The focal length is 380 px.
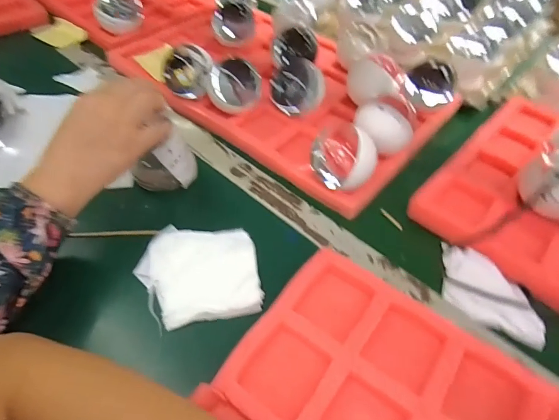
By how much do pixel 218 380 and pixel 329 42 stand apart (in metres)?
0.62

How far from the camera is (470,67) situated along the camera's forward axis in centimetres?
65.4

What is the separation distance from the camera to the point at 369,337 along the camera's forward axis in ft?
1.11

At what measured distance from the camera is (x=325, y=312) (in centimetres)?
34.6

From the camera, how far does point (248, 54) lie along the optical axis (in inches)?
27.39

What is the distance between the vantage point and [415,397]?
1.009 ft

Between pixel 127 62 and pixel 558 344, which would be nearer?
pixel 558 344

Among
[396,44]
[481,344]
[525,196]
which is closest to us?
[481,344]

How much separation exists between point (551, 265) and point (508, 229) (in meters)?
0.05

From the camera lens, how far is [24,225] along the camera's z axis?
30.2cm

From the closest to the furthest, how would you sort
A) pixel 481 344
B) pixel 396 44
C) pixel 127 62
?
pixel 481 344, pixel 127 62, pixel 396 44

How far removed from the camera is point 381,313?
35.6 centimetres

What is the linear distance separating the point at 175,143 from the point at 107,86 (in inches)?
4.47

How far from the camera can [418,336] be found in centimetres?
34.4

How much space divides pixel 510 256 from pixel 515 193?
0.10 metres

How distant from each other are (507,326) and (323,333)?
0.644ft

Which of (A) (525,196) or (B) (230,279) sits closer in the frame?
(B) (230,279)

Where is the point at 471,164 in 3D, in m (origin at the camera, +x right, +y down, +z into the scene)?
(0.249, -0.059, 0.513)

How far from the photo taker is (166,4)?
30.73 inches

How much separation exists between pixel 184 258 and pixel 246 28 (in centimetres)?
48.6

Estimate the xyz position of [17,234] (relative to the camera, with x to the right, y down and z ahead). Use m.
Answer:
(-0.212, 0.020, 0.295)

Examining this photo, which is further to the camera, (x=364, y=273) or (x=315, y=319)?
(x=364, y=273)

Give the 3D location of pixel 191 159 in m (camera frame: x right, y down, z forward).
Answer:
(-0.110, -0.063, 0.467)
